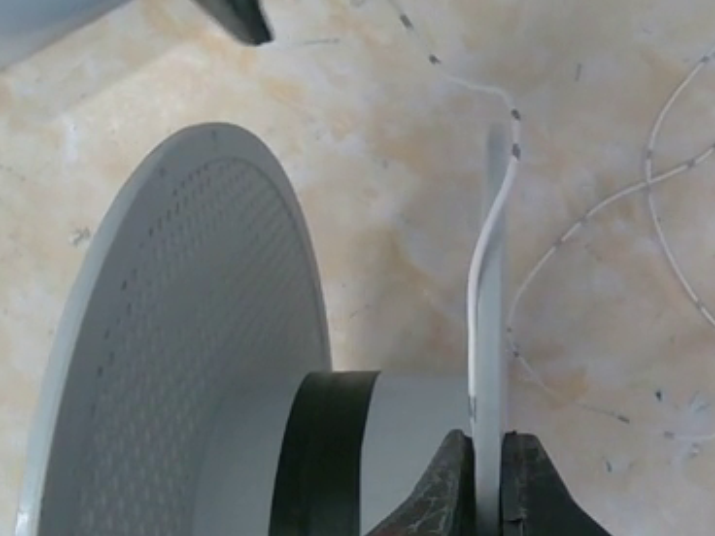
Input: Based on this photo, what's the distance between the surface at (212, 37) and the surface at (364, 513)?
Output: I get 23.9 cm.
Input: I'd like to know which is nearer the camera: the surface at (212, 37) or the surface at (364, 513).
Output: The surface at (364, 513).
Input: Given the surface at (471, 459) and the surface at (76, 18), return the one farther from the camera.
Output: The more distant is the surface at (76, 18).
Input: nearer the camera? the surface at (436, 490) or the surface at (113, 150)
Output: That's the surface at (436, 490).
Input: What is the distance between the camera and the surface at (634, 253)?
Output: I'd estimate 32.1 cm.
